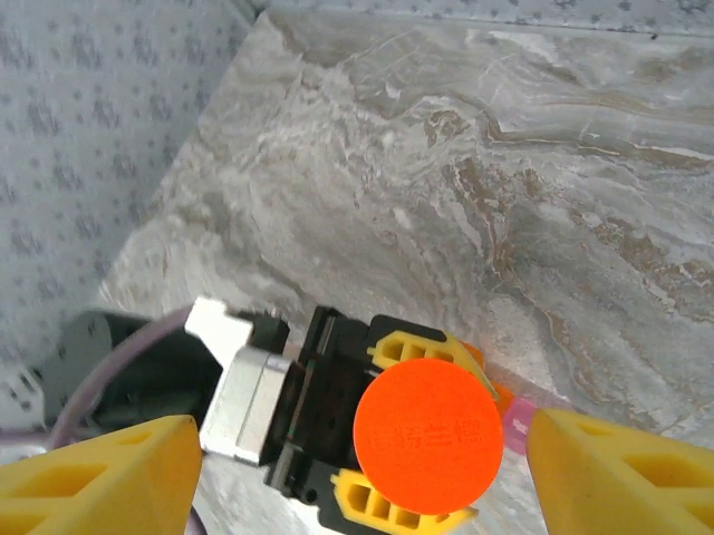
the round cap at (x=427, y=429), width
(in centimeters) Around 4.9 cm.
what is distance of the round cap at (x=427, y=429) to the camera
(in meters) Around 0.143 m.
